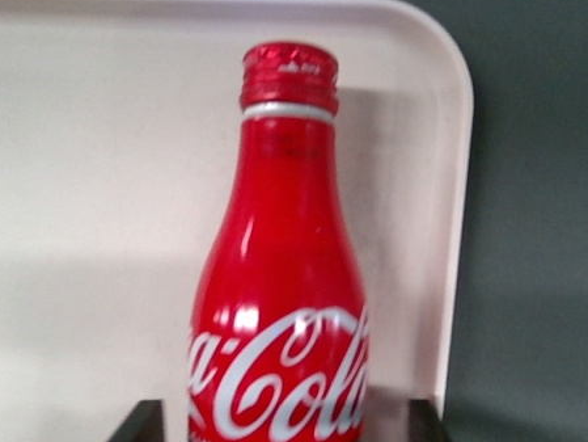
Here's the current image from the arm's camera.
- distance from pixel <100, 196> to the coke bottle at <279, 320> (millimetres): 100
- farther from lens, the coke bottle at <279, 320> or the cream tray at <43, 190>: cream tray
- nearer the camera, pixel <284, 218> or pixel <555, 375>: pixel <284, 218>
- camera proximity pixel <274, 371> vs pixel <411, 294>: pixel <274, 371>
- pixel <100, 196> distance from viewpoint (millimetres): 191
